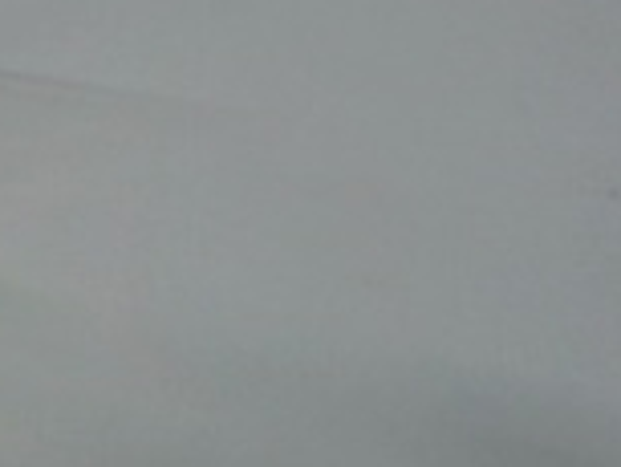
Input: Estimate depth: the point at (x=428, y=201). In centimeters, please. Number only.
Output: 20.9
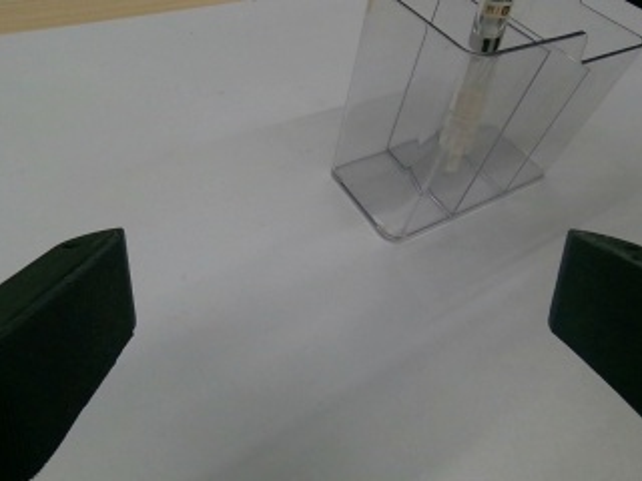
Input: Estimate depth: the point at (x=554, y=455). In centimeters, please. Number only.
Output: 16.7
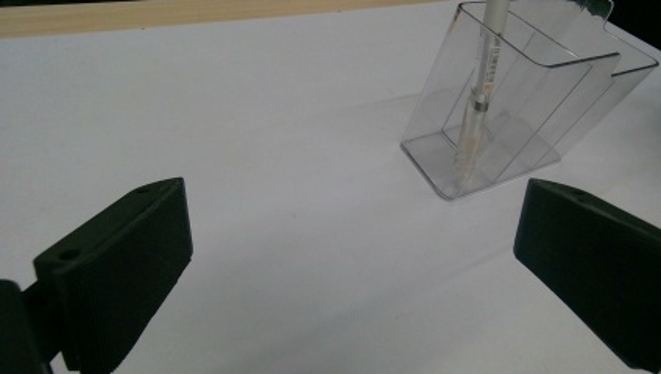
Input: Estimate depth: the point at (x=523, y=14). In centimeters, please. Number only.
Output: 20.6
